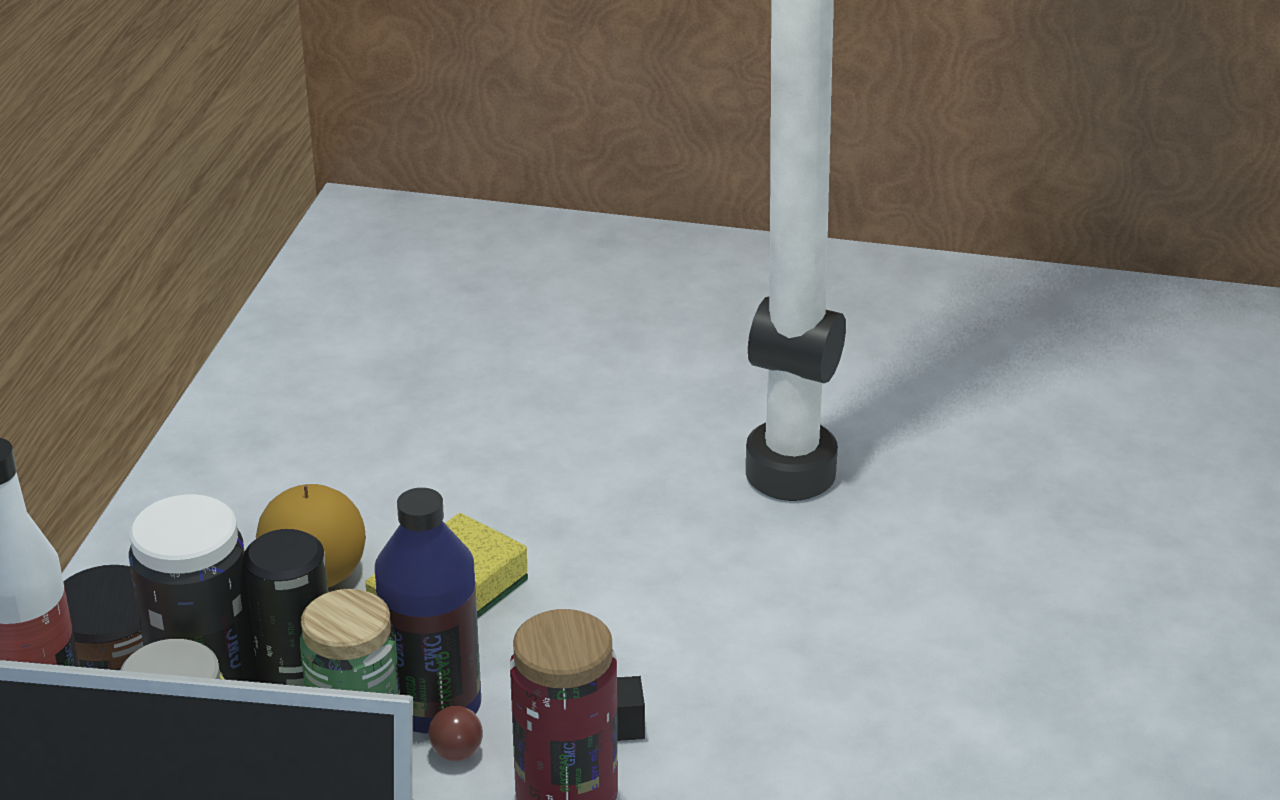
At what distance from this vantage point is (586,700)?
1.38m

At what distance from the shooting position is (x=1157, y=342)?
1.92 m

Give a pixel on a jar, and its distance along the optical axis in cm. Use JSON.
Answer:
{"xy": [564, 708], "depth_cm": 138.3}

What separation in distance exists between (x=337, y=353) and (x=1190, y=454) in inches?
28.07

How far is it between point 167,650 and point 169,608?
28mm

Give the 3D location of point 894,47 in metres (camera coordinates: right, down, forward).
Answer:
(0.221, -0.306, 1.942)

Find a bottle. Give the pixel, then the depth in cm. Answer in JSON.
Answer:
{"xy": [431, 608], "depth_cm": 146.0}

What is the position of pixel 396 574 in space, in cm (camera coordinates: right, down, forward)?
(-15.9, 11.4, 145.6)

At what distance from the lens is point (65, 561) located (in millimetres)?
2883

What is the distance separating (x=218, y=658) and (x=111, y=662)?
0.391 ft

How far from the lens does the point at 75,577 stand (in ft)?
5.26

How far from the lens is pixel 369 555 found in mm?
1681

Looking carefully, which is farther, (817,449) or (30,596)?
(817,449)

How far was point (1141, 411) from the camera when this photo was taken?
1835 mm

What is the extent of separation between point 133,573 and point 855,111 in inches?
32.55

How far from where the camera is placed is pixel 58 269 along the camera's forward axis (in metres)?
3.47

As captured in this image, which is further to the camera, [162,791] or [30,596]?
[30,596]

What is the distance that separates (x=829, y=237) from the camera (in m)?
2.06
